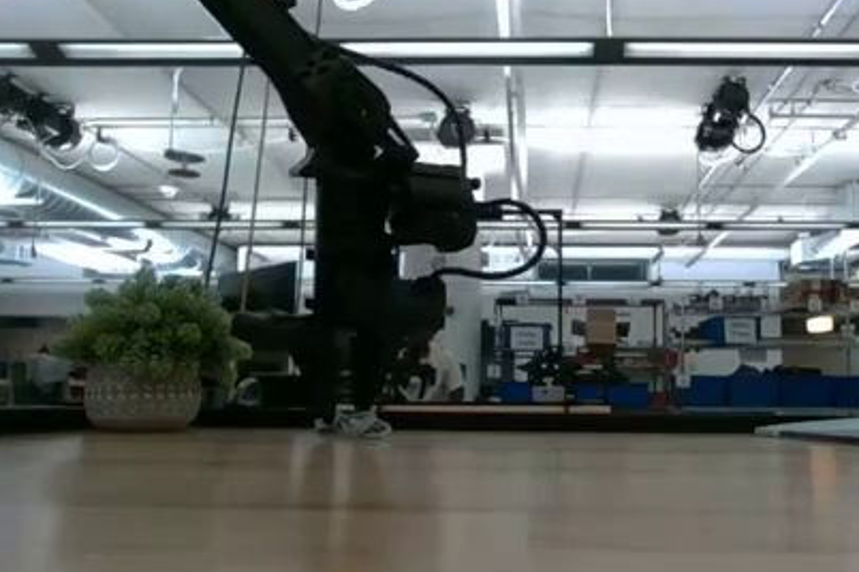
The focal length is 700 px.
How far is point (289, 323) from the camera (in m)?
0.514
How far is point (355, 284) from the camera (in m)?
0.541
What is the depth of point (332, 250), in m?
0.552
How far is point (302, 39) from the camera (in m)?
0.542
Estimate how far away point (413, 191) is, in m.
0.575
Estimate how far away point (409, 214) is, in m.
0.580
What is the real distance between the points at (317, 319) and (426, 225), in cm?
11.8
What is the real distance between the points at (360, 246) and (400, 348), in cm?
9.8
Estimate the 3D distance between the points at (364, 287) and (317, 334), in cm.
5.4
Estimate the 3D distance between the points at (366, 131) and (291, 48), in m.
0.083
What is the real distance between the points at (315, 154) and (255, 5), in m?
0.117
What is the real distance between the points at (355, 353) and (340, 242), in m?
0.115
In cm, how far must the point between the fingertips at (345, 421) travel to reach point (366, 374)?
4.4
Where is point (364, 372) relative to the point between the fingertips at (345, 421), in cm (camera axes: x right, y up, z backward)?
1.4, 4.1, -1.1
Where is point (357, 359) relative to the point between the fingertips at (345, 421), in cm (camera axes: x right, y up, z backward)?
0.7, 5.2, -1.8
